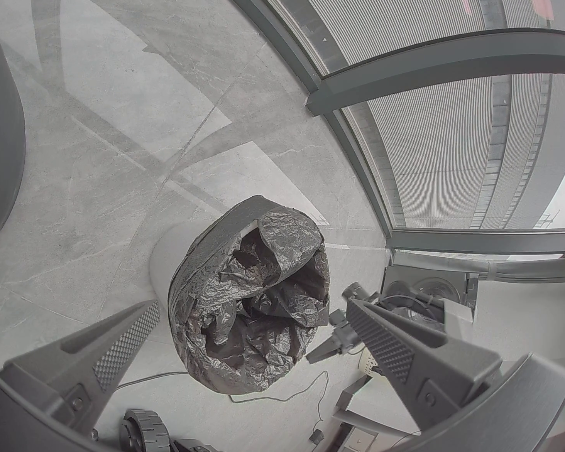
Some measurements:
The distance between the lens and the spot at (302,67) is six hundred three millimetres.
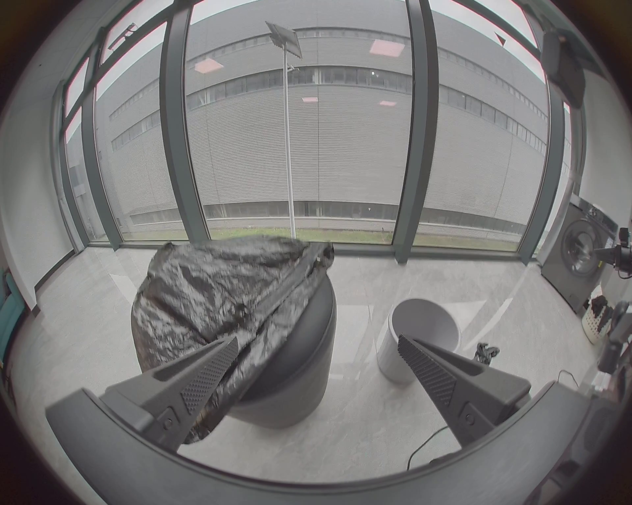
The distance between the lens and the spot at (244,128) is eight hundred two millimetres.
